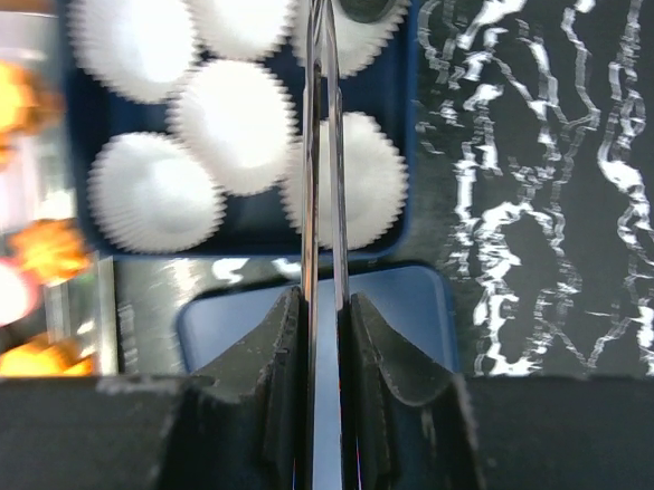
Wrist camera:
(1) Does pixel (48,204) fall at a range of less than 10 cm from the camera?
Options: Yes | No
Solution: No
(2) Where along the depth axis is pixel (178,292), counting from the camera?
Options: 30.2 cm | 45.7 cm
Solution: 30.2 cm
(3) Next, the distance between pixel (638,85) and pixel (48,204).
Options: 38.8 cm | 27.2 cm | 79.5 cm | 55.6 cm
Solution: 38.8 cm
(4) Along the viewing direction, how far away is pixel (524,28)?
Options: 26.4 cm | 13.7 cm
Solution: 26.4 cm
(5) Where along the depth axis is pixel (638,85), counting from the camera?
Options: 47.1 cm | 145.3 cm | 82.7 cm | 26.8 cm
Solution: 26.8 cm
